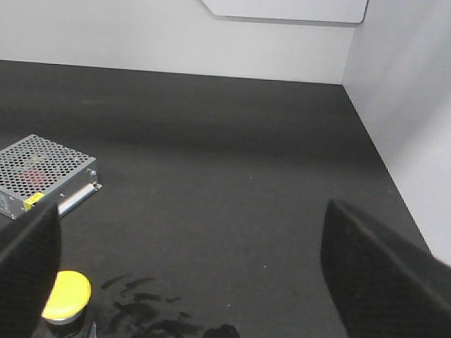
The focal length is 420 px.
**In order to align with the yellow button at (71,291), should the arm translate left or right?
a. left b. right**
a

**How far is the yellow button at (71,291) from me, looking through this camera?
a. 29 centimeters b. 16 centimeters**
a

**Find how much the yellow button at (71,291) is above or below the end effector axis, per the wrist camera.
a. down 14 centimeters b. up 14 centimeters**
a

